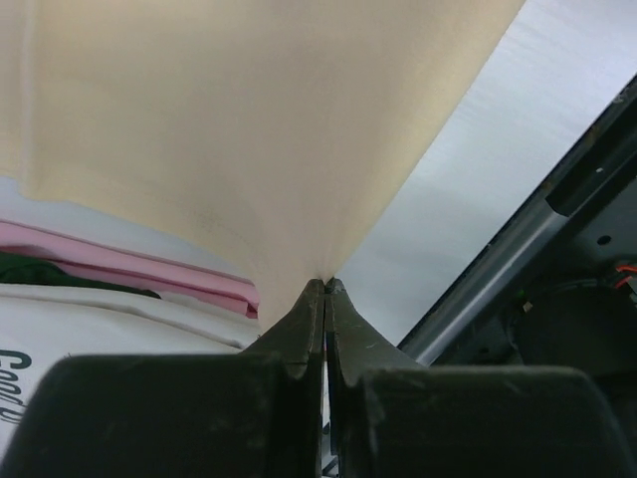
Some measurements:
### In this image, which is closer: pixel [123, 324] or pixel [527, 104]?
Pixel [527, 104] is closer.

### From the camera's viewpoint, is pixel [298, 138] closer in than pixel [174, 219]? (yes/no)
yes

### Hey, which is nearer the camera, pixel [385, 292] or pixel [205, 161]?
Pixel [205, 161], I think.

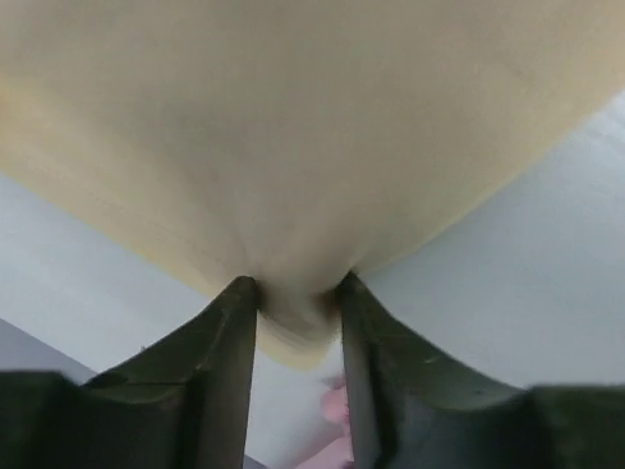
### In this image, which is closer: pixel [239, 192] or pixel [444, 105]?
Pixel [444, 105] is closer.

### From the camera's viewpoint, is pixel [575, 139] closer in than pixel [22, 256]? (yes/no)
yes

